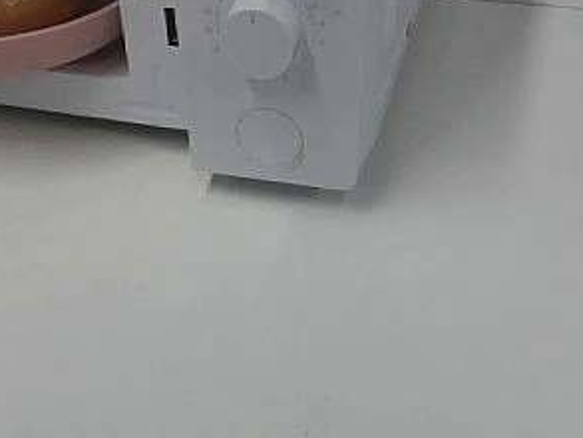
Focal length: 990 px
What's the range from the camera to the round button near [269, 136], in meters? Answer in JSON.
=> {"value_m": 0.518}
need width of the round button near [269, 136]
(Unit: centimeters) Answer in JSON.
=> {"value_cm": 3.4}
